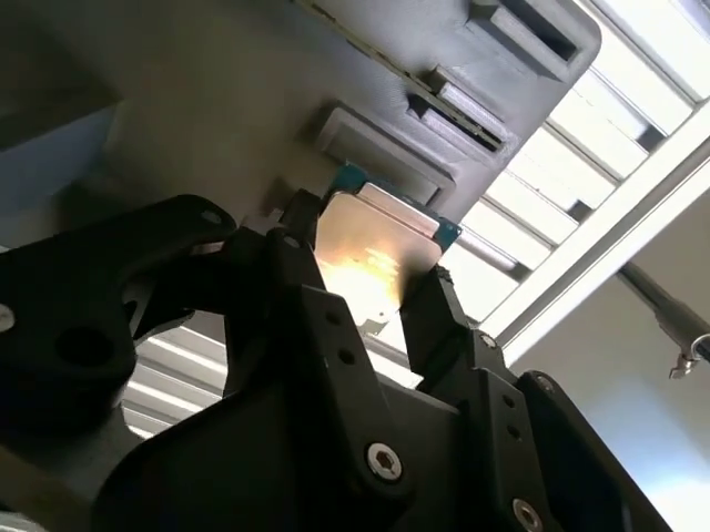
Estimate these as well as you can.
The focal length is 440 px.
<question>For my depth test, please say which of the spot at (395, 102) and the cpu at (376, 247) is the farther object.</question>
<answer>spot at (395, 102)</answer>
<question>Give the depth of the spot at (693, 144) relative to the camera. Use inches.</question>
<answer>7.5</answer>
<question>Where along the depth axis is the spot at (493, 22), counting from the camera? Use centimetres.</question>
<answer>13.8</answer>
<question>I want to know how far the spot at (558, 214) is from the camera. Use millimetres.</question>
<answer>206</answer>
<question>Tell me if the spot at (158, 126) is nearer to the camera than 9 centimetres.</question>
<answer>No.</answer>
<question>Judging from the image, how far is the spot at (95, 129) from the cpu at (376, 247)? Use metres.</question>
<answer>0.112</answer>
